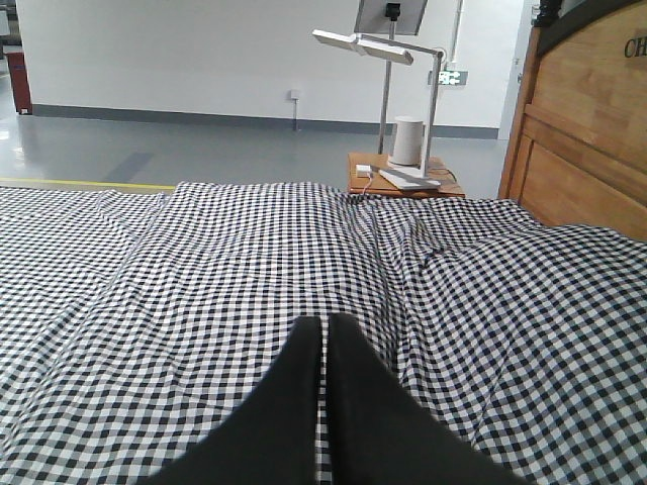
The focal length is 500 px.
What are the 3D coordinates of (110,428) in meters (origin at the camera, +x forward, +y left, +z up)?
(0.582, 0.250, -0.234)

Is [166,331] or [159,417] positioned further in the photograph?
[166,331]

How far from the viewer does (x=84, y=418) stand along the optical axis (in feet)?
1.953

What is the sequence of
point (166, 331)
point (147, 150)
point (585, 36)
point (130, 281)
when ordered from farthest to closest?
point (147, 150)
point (585, 36)
point (130, 281)
point (166, 331)

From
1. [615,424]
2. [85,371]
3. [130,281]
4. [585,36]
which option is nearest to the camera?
[615,424]

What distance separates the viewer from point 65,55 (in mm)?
4148

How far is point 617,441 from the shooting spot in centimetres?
53.8

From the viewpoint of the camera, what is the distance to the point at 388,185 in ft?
5.569

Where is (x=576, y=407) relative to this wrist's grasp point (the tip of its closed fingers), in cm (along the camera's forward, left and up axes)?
(46.7, -28.9, -18.0)

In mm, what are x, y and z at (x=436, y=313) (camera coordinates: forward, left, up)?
(891, -193, -154)

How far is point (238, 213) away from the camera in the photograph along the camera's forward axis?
122.6 cm

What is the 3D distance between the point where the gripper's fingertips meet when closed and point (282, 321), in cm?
67.9

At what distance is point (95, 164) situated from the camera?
3.297 m

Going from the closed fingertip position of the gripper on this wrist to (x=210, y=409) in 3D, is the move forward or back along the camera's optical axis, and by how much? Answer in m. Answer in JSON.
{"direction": "forward", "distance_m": 0.490}

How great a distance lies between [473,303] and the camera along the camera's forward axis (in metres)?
0.849

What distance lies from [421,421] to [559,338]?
0.668m

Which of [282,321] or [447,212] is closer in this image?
[282,321]

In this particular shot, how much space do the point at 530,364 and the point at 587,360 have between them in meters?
0.074

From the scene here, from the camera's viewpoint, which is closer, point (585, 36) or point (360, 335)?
point (360, 335)

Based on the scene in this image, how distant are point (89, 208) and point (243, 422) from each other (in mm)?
1468

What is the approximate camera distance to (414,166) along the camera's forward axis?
192.6 centimetres

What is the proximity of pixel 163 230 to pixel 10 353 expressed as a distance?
16.12 inches

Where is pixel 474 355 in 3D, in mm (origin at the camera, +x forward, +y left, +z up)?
(765, -223, -195)

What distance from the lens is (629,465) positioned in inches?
20.37

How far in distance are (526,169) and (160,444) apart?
50.04 inches

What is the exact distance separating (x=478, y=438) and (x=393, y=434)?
25.54 inches

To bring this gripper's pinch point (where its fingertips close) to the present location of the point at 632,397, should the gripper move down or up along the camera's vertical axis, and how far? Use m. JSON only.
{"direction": "down", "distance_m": 0.160}
